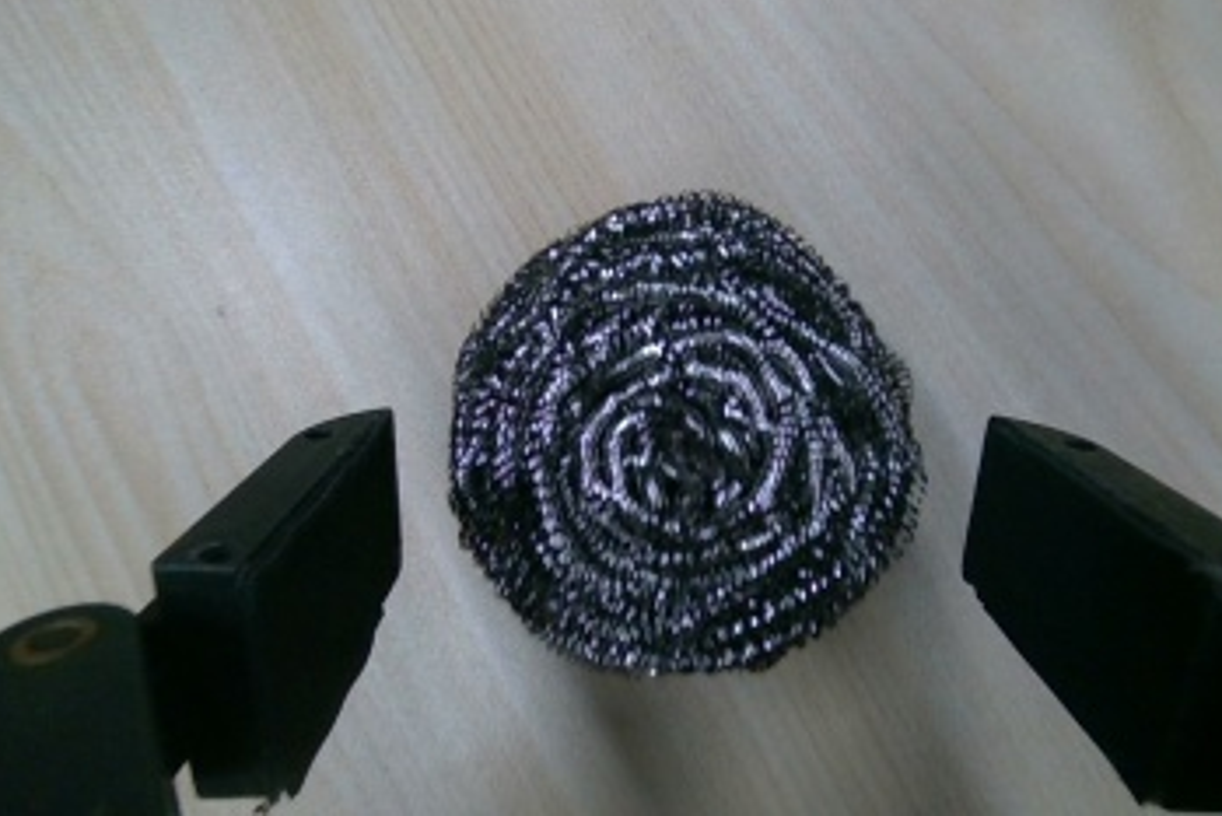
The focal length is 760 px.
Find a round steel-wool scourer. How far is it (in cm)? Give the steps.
Location: (688, 471)
Edges: (531, 259), (821, 628)
Size in pixels = √((821 − 531)² + (628 − 259)²) = 469 px
Real size ≈ 5.6 cm
Depth = focal length × real size / size in pixels = 760 × 5.6 / 469 = 9.1 cm
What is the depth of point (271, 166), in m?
0.132
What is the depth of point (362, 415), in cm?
9.0
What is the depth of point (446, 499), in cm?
12.6
